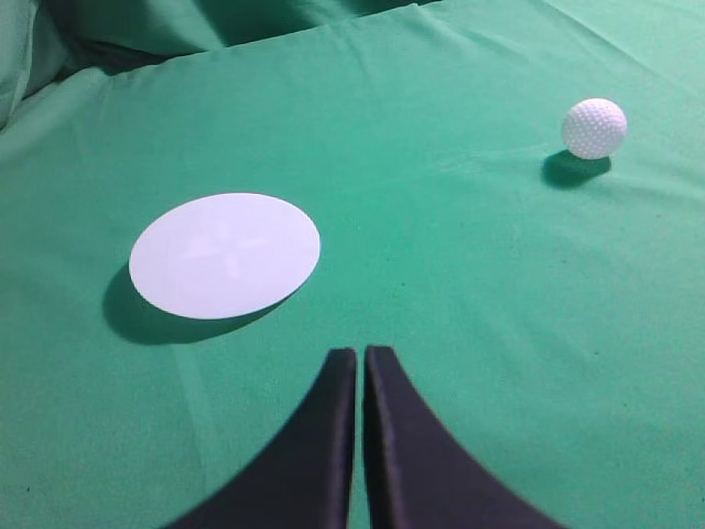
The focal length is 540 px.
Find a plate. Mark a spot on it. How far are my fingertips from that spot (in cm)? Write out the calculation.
Where the fingertips would meet: pixel (363, 388), depth ≈ 12.0 cm
Plate: pixel (225, 255), depth ≈ 34.6 cm
Forward = object depth - fingertip depth = 34.6 - 12.0 = 22.6 cm
Right of the fingertips ≈ -8.4 cm
Down from the fingertips ≈ -2.6 cm
Straight-line distance = √(forward² + right² + down²) = √(22.6² + (-8.4)² + (-2.6)²) = 24.3 cm
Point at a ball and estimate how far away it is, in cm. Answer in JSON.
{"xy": [595, 127], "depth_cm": 35.4}
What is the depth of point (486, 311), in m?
0.289
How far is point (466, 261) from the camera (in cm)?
32.0
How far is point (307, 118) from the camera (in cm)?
49.2
